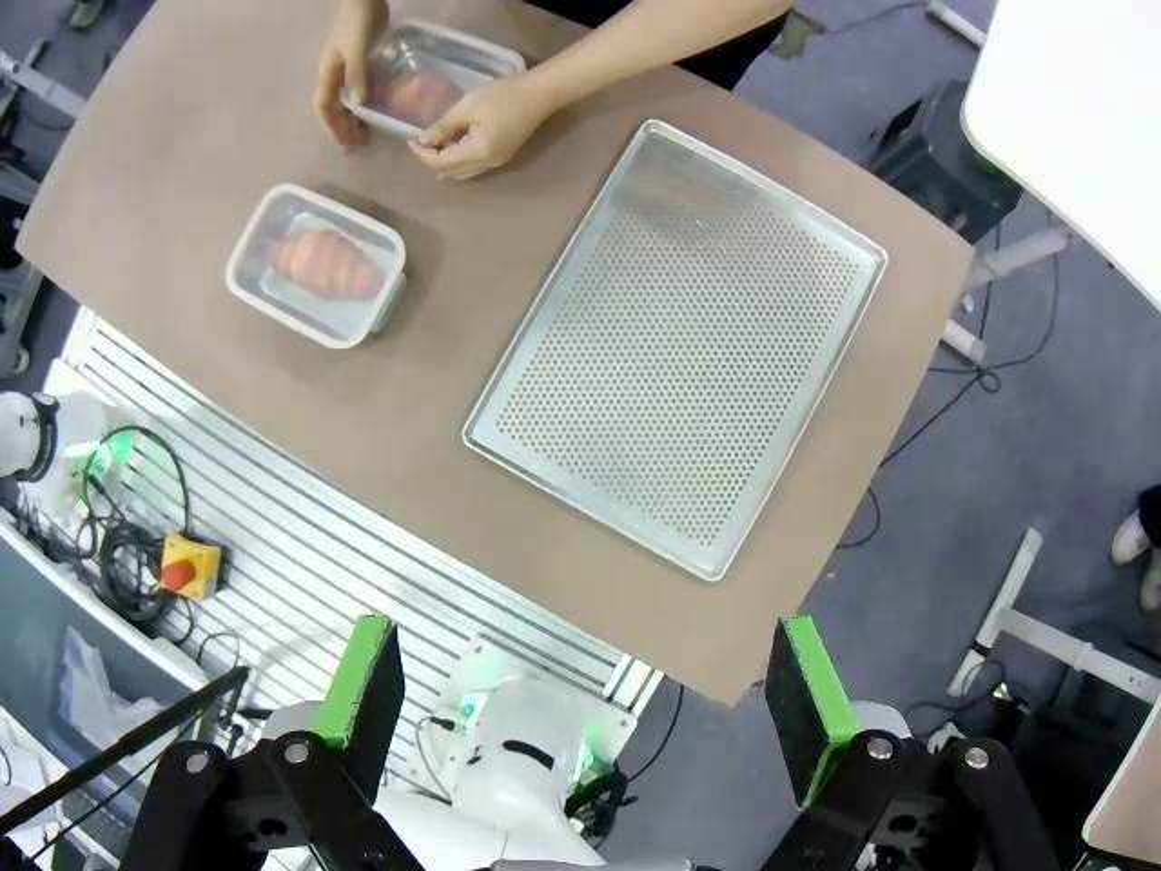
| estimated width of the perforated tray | 0.308 metres |
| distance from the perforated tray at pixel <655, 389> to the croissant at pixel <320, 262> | 0.377 metres |
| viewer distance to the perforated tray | 0.668 metres |
